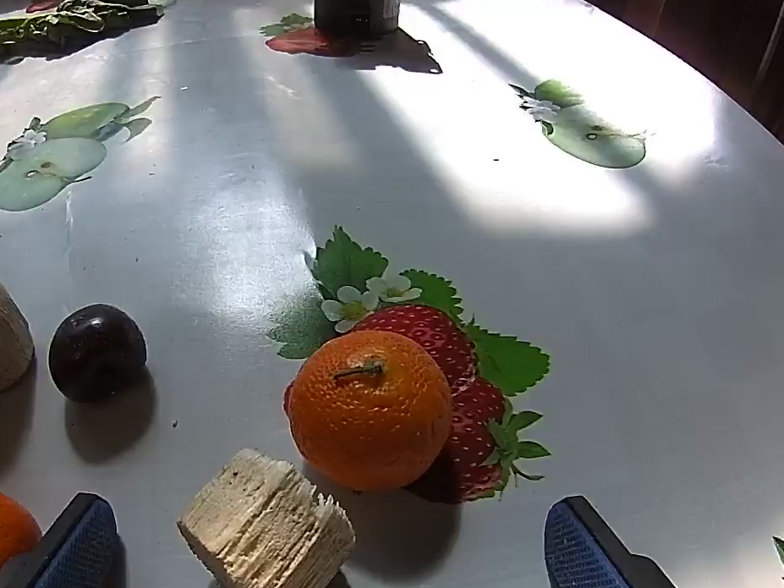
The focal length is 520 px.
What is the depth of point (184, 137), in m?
0.209
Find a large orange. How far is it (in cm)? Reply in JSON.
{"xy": [368, 404], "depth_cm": 10.0}
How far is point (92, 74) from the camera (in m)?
0.261
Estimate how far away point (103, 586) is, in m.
0.102
